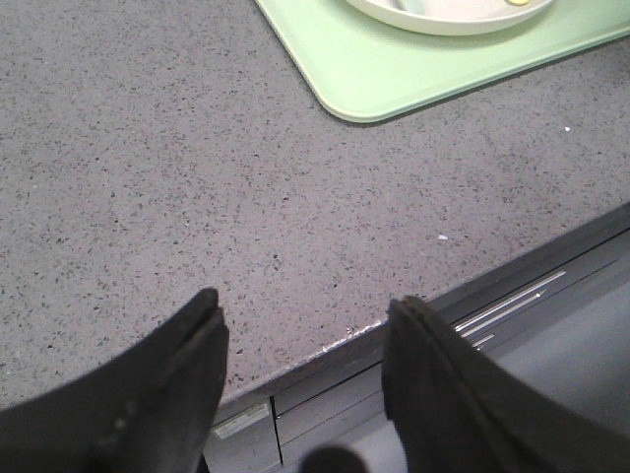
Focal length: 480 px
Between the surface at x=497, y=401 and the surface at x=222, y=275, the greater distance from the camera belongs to the surface at x=222, y=275.
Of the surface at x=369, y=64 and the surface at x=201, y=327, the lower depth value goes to the surface at x=201, y=327.
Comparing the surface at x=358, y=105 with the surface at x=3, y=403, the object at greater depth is the surface at x=358, y=105.
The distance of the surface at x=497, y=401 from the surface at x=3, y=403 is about 25 centimetres.
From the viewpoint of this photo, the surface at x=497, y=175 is 33 centimetres away.
